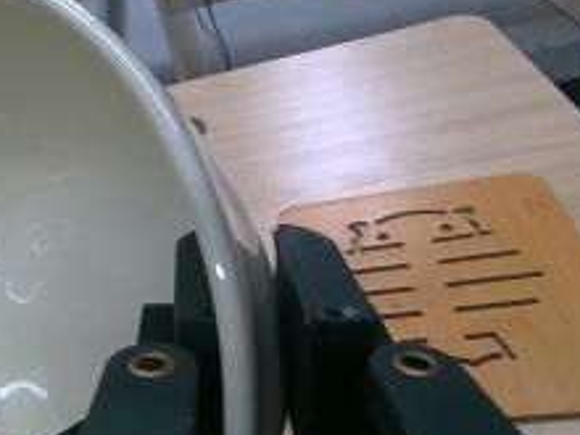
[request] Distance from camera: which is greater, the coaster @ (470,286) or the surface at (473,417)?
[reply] The coaster @ (470,286) is further.
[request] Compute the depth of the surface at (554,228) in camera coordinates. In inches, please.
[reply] About 11.4 inches from the camera.
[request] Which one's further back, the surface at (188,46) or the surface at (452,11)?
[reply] Probably the surface at (452,11).
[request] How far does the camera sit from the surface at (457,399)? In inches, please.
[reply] The depth is 2.6 inches.
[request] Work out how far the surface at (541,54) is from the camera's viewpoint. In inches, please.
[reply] 65.8 inches from the camera.
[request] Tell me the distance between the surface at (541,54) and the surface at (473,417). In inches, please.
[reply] The distance is about 70.6 inches.
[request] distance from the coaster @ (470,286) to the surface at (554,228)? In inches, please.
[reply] That's roughly 2.1 inches.
